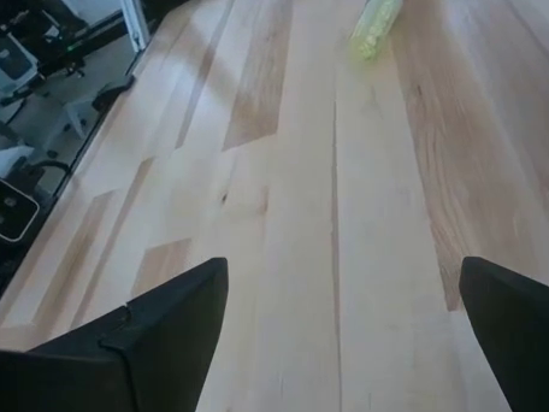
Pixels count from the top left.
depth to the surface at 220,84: 14.4 in.
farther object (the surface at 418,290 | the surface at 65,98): The surface at 65,98.
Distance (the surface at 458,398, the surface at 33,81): 123.5 in.
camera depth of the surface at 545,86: 7.2 in.
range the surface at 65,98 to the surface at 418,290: 148.8 in.
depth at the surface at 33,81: 104.8 in.
